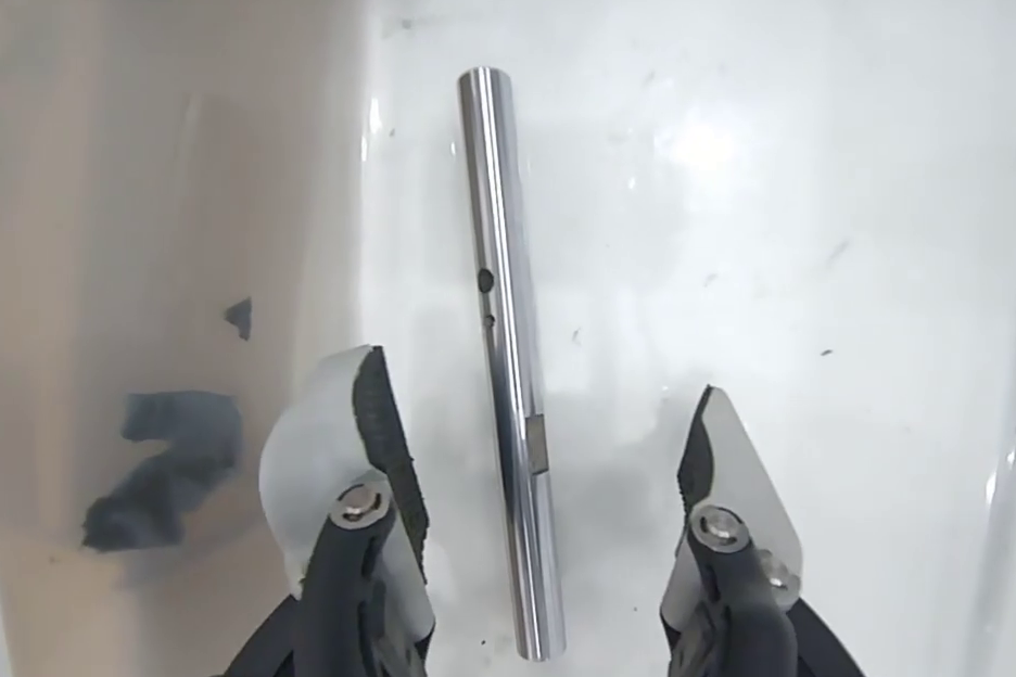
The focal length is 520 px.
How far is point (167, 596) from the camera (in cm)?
9.6
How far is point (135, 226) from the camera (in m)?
0.085
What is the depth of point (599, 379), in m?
0.141
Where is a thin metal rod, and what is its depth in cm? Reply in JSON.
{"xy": [505, 355], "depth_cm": 13.9}
